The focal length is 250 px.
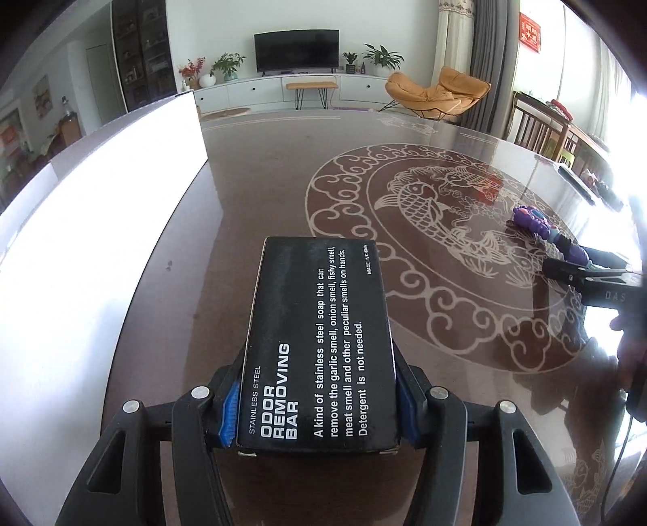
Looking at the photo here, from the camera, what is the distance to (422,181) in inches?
9.35

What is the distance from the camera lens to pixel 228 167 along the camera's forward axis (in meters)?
0.261

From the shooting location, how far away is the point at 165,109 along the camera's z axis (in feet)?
0.521

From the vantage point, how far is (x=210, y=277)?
0.159 m

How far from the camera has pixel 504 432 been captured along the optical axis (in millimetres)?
49

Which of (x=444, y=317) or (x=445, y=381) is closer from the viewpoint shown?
(x=445, y=381)

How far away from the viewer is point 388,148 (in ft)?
0.958

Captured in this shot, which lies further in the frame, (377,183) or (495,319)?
(377,183)

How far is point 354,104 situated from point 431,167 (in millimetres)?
2617

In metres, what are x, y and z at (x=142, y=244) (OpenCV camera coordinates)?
(-0.138, -0.030, 0.161)

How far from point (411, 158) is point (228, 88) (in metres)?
2.834

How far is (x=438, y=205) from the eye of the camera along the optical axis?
0.210 metres

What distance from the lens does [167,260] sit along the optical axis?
0.170 m

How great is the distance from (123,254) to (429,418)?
19.6 centimetres

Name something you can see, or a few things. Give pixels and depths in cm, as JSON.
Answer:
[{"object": "black box", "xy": [320, 344], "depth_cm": 9.3}]

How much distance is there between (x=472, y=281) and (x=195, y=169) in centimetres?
30.4

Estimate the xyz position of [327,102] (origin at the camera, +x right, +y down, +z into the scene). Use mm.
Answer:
(107, -1921, 2155)

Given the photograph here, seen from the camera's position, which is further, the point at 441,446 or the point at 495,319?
the point at 495,319
